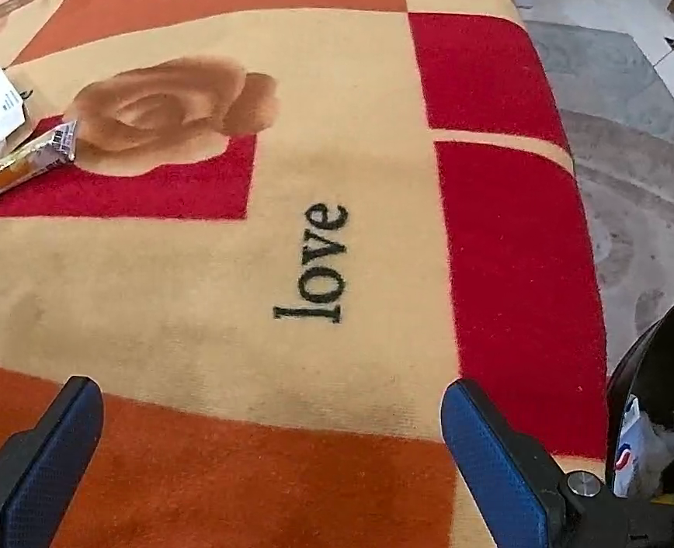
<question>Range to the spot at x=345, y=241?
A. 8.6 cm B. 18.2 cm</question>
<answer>B.</answer>
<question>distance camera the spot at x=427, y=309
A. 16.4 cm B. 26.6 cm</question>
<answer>A.</answer>
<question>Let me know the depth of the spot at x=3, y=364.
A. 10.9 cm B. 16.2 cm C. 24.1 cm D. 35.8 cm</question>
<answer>B.</answer>
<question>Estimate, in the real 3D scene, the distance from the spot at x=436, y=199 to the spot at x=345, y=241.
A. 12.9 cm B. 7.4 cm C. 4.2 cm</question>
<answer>C.</answer>
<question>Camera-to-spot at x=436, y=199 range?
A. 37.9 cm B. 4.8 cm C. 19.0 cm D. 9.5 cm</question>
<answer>C.</answer>
